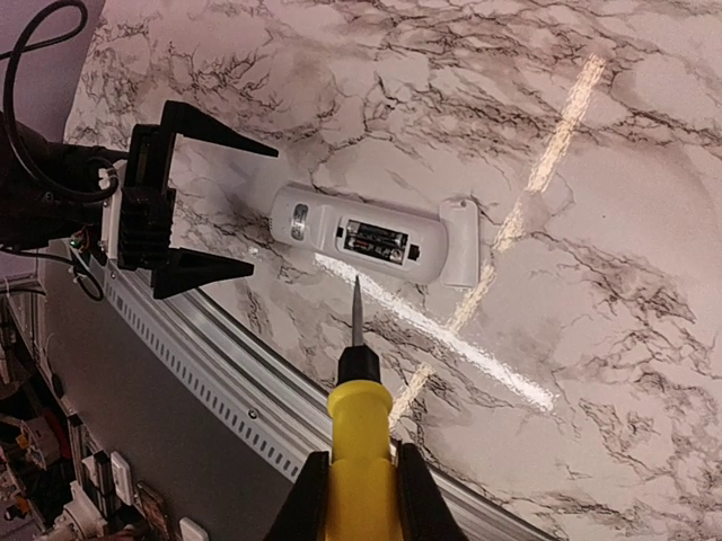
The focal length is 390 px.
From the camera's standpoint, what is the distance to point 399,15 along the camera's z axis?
0.822 feet

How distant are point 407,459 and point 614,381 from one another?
0.732ft

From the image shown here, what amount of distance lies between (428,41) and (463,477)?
0.343 metres

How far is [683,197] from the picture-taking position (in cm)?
18.5

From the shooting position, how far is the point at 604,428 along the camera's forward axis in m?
0.227

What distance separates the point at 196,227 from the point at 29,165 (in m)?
0.215

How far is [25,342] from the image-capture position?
787 millimetres

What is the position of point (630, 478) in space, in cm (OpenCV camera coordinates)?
(21.7, 16.5, 21.9)

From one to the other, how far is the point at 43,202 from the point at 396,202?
0.808 ft

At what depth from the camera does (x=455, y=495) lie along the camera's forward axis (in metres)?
0.288

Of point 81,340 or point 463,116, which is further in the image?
point 81,340

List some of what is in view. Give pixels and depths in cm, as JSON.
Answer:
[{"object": "screwdriver", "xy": [361, 428], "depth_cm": 9.1}]

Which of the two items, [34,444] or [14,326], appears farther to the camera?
[34,444]

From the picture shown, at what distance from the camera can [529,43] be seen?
21.5 centimetres

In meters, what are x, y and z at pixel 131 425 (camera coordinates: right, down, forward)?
(-0.352, 0.251, 0.517)

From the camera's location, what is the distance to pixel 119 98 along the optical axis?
0.419m

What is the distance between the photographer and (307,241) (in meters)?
0.291

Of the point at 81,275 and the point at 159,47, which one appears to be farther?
the point at 81,275
